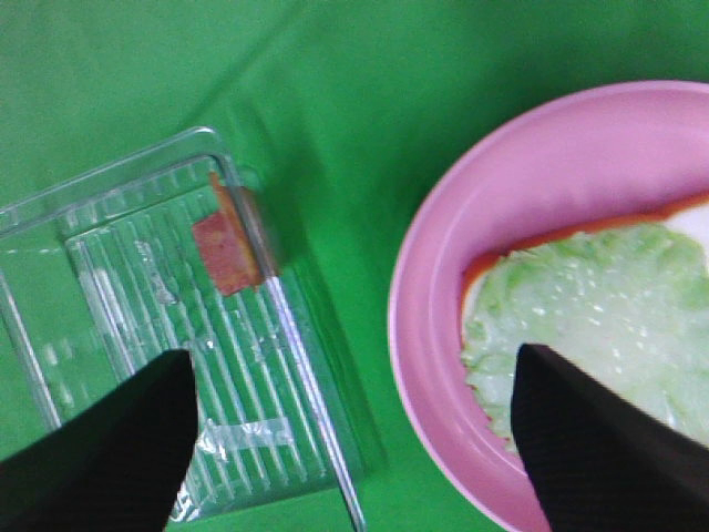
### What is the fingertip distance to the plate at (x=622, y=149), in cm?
about 17.9 centimetres

